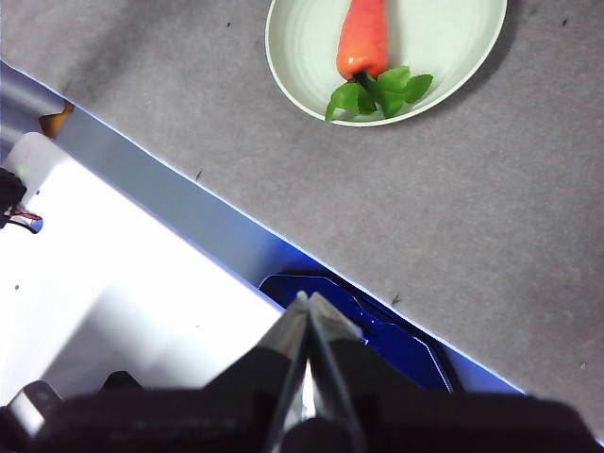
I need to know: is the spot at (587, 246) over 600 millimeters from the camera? no
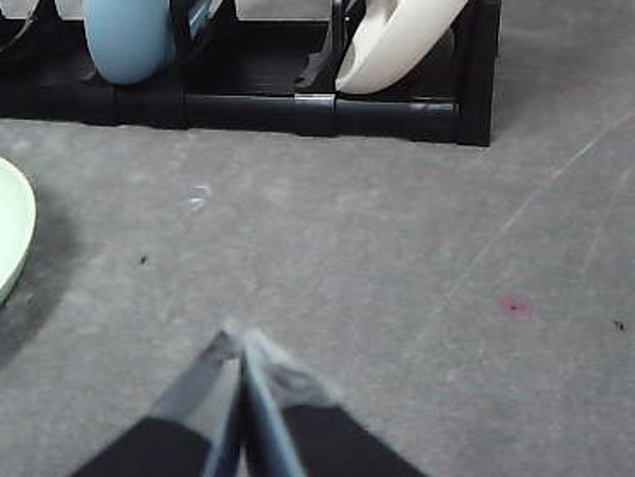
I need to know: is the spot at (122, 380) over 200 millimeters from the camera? yes
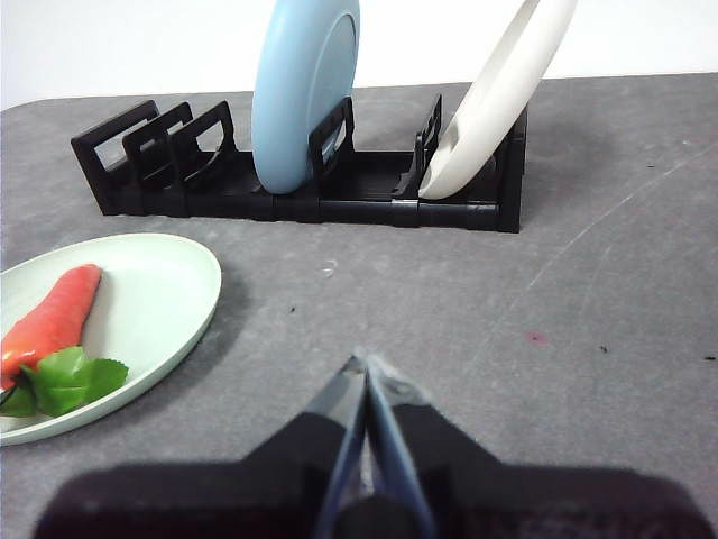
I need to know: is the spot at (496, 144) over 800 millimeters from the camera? no
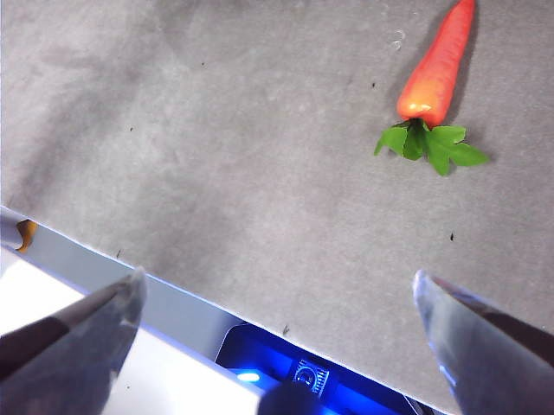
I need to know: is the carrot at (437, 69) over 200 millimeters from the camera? yes
